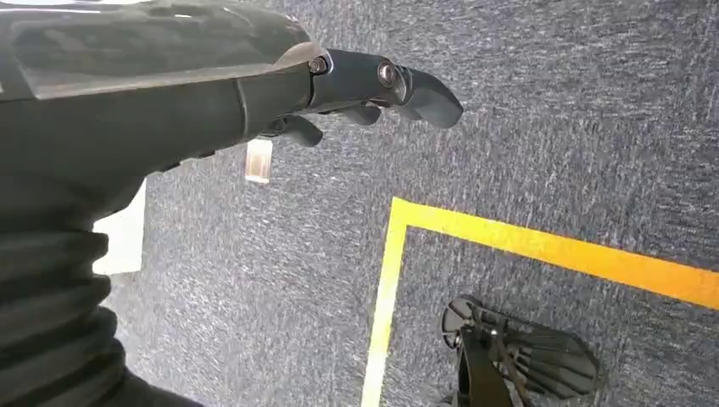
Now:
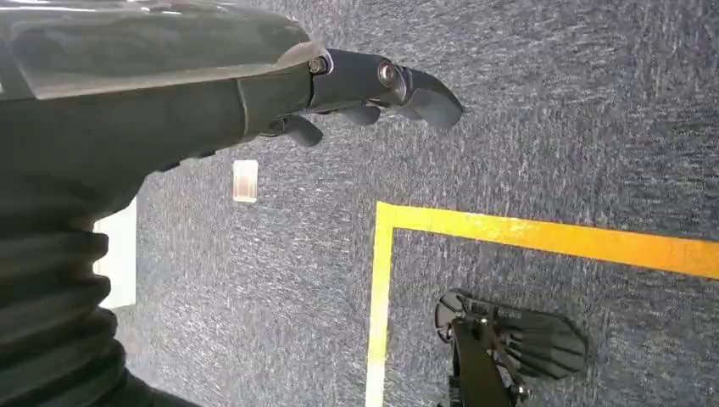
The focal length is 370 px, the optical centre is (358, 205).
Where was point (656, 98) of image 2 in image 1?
[706, 121]
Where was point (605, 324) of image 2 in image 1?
[620, 349]
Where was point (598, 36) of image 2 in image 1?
[650, 46]
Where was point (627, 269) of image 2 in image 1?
[651, 296]
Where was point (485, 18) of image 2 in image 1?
[527, 15]
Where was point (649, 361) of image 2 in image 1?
[663, 393]
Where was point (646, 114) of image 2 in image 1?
[693, 137]
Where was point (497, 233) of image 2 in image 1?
[515, 243]
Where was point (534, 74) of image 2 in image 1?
[574, 81]
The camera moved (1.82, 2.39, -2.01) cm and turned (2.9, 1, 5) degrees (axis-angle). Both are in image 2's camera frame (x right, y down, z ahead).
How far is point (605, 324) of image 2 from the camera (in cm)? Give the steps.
Same point in image 1: (620, 349)
Lens distortion: small
Corrected for the turn = (620, 349) rotated by (-2.9, -1, -5) degrees = (628, 346)
Parallax in x = 628 - 605 = 23 px
Pixels from centre = 628 - 358 = 270 px
Depth = (focal length * move right - pixels from centre * move ahead) / parallax = (370 * 1.82 - 270 * (-2.01)) / 23 = (673.4 - (-542.7)) / 23 = 1216.1 / 23 = 52.9 cm
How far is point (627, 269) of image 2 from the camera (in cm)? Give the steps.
Same point in image 1: (651, 296)
Lens distortion: small
Corrected for the turn = (651, 296) rotated by (-2.9, -1, -5) degrees = (652, 289)
Parallax in x = 652 - 627 = 25 px
Pixels from centre = 652 - 358 = 294 px
Depth = (focal length * move right - pixels from centre * move ahead) / parallax = (370 * 1.82 - 294 * (-2.01)) / 25 = (673.4 - (-590.94)) / 25 = 1264.34 / 25 = 50.6 cm
